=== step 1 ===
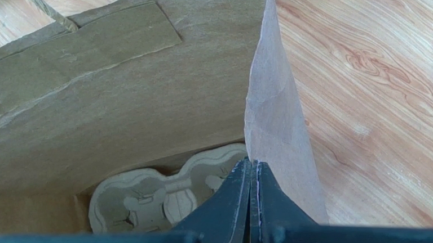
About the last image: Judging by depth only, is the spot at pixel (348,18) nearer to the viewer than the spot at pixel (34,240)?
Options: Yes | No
No

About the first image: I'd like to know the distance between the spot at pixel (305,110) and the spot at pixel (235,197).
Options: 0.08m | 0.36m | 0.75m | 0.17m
0.36m

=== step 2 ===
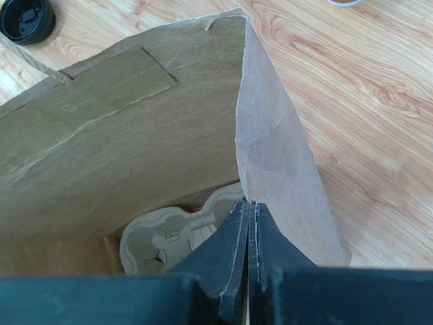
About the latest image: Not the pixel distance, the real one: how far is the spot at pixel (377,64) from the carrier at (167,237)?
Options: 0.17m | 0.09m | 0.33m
0.33m

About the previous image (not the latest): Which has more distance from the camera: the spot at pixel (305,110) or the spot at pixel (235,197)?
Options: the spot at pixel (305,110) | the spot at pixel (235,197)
the spot at pixel (305,110)

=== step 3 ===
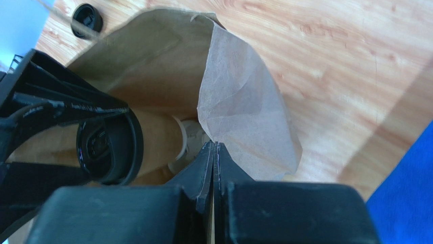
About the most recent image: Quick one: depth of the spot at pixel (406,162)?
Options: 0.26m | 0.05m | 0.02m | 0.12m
0.26m

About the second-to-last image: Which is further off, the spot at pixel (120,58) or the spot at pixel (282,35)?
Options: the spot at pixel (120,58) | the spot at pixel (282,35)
the spot at pixel (282,35)

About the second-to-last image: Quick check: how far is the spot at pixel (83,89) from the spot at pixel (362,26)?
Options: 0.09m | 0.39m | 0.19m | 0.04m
0.39m

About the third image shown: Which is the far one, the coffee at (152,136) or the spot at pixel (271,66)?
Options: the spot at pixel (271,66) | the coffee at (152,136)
the spot at pixel (271,66)

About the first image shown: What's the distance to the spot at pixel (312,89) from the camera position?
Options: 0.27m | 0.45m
0.45m

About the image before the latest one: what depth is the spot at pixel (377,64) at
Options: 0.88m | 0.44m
0.44m

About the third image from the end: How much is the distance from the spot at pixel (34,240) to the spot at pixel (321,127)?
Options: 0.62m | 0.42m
0.42m

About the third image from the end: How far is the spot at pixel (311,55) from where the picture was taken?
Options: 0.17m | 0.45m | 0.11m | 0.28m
0.45m

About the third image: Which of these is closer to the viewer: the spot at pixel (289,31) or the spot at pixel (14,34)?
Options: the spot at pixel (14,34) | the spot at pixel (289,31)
the spot at pixel (289,31)

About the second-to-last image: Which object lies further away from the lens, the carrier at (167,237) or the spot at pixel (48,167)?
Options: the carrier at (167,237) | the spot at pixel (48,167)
the carrier at (167,237)

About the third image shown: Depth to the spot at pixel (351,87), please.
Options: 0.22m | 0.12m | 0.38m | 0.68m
0.38m

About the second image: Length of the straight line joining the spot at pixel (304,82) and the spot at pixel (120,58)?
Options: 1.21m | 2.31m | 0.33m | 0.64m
0.33m

